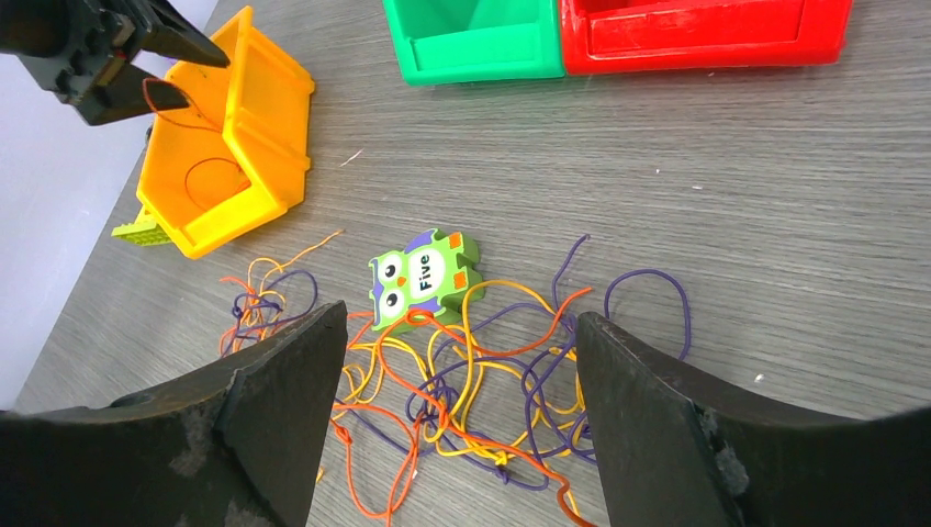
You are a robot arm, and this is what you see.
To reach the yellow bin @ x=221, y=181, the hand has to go left.
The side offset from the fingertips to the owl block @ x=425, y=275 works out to 0.02 m left.
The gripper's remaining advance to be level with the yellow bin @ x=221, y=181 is 0.26 m.
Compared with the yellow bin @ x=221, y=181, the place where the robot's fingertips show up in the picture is lower.
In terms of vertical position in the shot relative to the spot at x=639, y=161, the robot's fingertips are further down.
